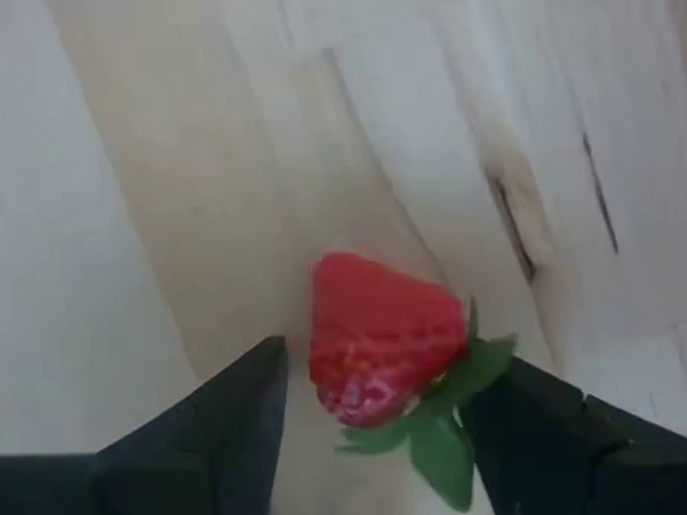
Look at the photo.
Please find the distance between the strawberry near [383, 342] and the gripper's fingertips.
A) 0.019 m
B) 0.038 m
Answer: A
